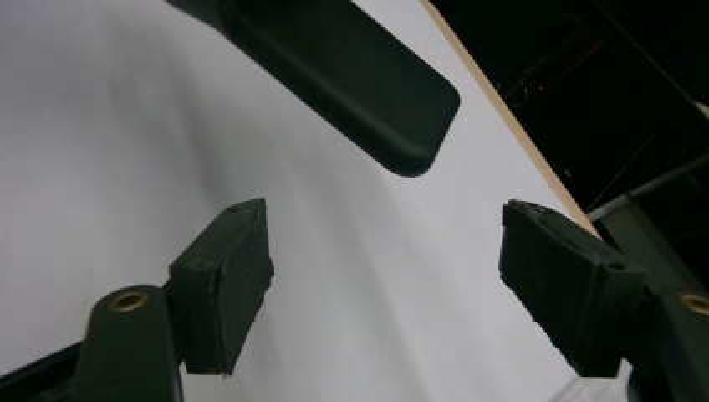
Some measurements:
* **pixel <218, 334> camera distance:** 69 millimetres
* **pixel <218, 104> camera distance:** 216 millimetres
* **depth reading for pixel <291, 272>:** 181 millimetres
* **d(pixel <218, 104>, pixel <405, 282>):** 153 millimetres
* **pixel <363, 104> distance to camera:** 109 millimetres
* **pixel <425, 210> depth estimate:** 265 millimetres
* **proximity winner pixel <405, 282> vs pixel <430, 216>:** pixel <405, 282>
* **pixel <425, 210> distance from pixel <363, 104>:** 167 millimetres
